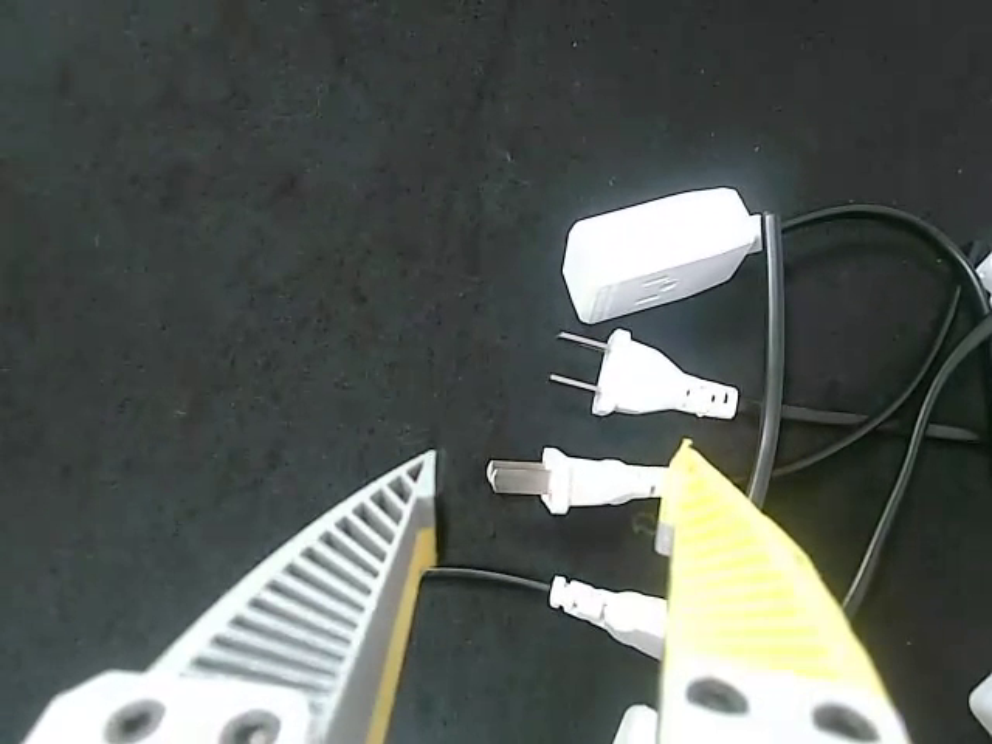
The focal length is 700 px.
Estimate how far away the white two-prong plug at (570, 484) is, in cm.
18.4
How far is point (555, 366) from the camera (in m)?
0.206
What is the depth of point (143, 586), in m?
0.189
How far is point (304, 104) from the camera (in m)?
0.239
